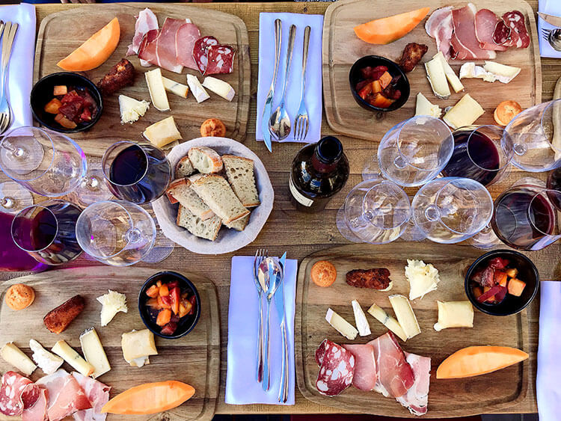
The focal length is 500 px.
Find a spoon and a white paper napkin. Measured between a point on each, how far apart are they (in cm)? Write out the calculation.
Spoon: pixel (271, 290), depth: about 75.4 cm
White paper napkin: pixel (247, 336), depth: about 75.4 cm
Gap in the image plane: about 7.8 cm
Depth gap = 75.4 - 75.4 = 0.0 cm
Straight-line distance = sqrt(gap in the image plane^2 + depth gap^2) = sqrt(7.8^2 + 0.0^2) = 7.8 cm
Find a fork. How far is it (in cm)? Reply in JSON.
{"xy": [259, 293], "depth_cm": 75.8}
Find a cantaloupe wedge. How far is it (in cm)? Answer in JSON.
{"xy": [149, 398], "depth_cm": 72.8}
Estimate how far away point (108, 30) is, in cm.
77.1
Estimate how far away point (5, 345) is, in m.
0.748
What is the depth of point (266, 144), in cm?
76.7
